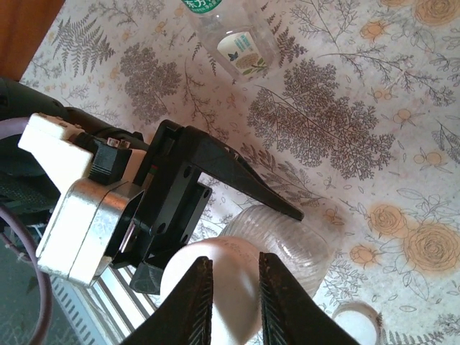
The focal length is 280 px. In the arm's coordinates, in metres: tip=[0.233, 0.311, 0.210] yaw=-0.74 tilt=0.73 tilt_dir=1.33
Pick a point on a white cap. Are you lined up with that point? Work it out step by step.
White cap: at (237, 318)
Spot straight below the gripper: (237, 268)
Offset right in the picture ~ 0.000 m
Offset up in the picture ~ -0.016 m
Picture right, in the arm's axes = (cos(yaw), sin(yaw)) = (cos(-0.74), sin(-0.74)) = (0.738, -0.674)
Picture up, in the arm's axes = (-sin(yaw), cos(yaw)) = (0.674, 0.738)
Move = offset right * picture right + offset up * picture up = 0.000 * (0.738, -0.674) + (-0.016) * (0.674, 0.738) = (-0.011, -0.012) m
New position = tip + move = (0.233, 0.311) + (-0.011, -0.012) = (0.222, 0.299) m
Distance to move = sqrt((-0.011)**2 + (-0.012)**2) = 0.016 m
Lined up (within 0.02 m)? 0.016 < 0.02, so yes
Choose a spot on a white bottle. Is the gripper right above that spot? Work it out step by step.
White bottle: at (232, 29)
Spot straight below the gripper: (237, 268)
Offset right in the picture ~ -0.044 m
Offset up in the picture ~ 0.175 m
Picture right, in the arm's axes = (cos(yaw), sin(yaw)) = (cos(-0.74), sin(-0.74)) = (0.738, -0.674)
Picture up, in the arm's axes = (-sin(yaw), cos(yaw)) = (0.674, 0.738)
Move = offset right * picture right + offset up * picture up = -0.044 * (0.738, -0.674) + 0.175 * (0.674, 0.738) = (0.085, 0.159) m
New position = tip + move = (0.233, 0.311) + (0.085, 0.159) = (0.318, 0.470) m
Distance to move = sqrt(0.085**2 + 0.159**2) = 0.180 m
Lined up (within 0.02 m)? 0.180 >= 0.02, so no
